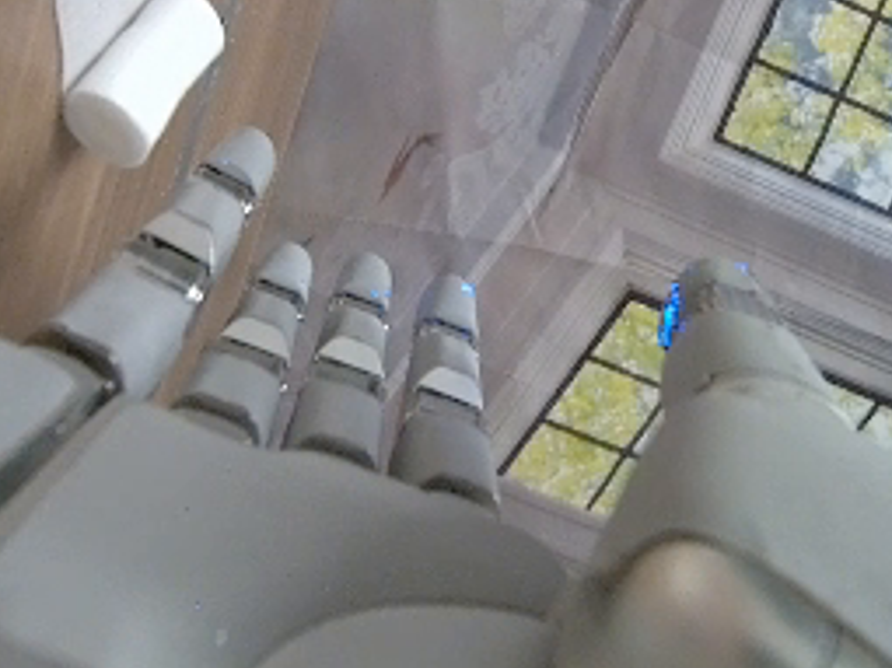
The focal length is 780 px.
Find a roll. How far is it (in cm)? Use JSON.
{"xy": [141, 68], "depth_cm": 20.4}
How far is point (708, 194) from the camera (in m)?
0.57
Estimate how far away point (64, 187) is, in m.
0.22
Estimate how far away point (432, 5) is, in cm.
56.2
